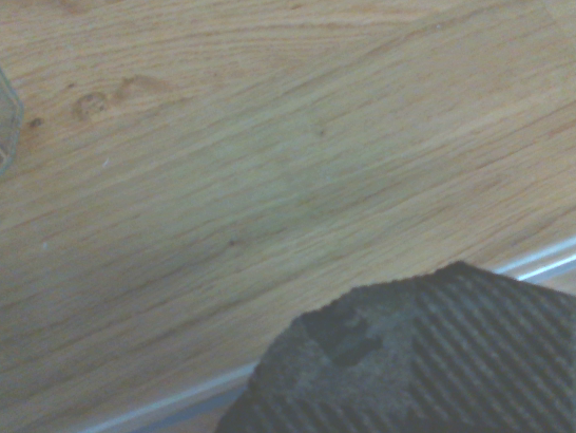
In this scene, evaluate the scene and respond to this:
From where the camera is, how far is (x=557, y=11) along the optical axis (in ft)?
0.813

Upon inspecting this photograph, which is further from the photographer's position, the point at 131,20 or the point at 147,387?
the point at 131,20

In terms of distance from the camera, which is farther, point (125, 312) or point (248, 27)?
point (248, 27)

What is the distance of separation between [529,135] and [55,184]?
0.164m

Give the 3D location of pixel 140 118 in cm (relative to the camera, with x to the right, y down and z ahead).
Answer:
(-5.2, -3.4, 22.6)

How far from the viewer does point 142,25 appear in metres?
0.242

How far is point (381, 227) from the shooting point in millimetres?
212

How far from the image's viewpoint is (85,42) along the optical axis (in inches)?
9.37

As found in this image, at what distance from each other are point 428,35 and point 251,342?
13.3 cm

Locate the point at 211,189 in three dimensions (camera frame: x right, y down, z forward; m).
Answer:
(-0.026, -0.009, 0.216)

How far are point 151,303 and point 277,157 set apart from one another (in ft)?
0.214

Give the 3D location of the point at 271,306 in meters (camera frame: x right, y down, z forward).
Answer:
(-0.005, 0.028, 0.200)

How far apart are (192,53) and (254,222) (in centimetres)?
7.1

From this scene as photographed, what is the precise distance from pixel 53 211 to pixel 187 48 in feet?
0.253

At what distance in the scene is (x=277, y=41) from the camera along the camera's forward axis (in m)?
0.240

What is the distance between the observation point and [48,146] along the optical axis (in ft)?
0.725

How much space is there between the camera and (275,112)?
0.750ft

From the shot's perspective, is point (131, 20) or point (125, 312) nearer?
point (125, 312)

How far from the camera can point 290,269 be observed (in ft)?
0.673

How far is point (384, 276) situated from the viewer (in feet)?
0.671

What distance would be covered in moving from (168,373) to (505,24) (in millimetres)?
176
